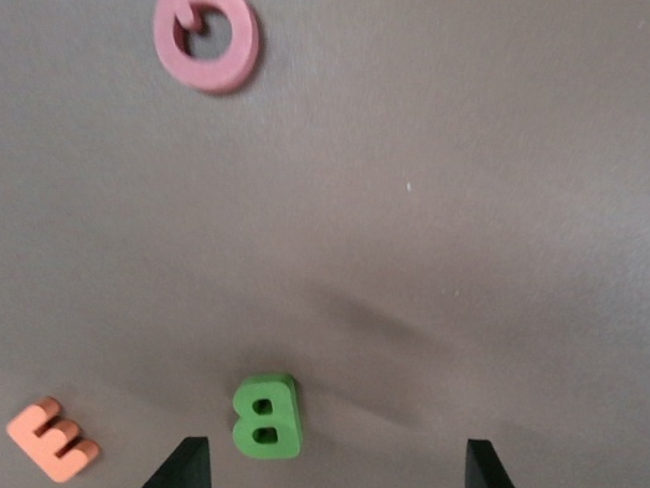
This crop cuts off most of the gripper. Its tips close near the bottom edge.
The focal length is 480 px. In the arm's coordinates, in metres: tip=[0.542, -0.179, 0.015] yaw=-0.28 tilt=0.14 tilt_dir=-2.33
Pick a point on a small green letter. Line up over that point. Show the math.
Small green letter: pixel (268, 432)
Spot straight below the gripper: (344, 436)
Offset right in the picture: about -0.029 m
Offset up in the picture: about 0.003 m
Picture right, in the arm's axes = (cos(yaw), sin(yaw)) = (cos(-0.28), sin(-0.28)) = (0.961, -0.276)
Picture up, in the arm's axes = (-sin(yaw), cos(yaw)) = (0.276, 0.961)
Move = offset right * picture right + offset up * picture up = -0.029 * (0.961, -0.276) + 0.003 * (0.276, 0.961) = (-0.027, 0.011) m
New position = tip + move = (0.542, -0.179) + (-0.027, 0.011) = (0.515, -0.168) m
Length of the move = sqrt((-0.027)^2 + 0.011^2) = 0.029 m
Already lined up (within 0.02 m)? 0.029 >= 0.02, so no
